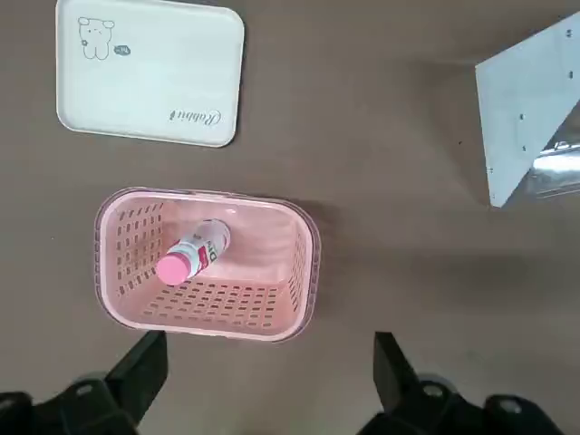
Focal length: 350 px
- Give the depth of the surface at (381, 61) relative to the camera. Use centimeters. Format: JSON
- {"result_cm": 58.1}
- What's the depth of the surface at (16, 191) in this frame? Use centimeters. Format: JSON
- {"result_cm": 63.0}
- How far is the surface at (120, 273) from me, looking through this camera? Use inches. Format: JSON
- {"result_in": 20.0}
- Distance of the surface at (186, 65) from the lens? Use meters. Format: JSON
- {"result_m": 0.585}
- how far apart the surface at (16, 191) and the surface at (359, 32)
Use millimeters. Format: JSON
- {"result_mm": 663}
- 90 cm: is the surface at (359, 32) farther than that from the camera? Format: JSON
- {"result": false}
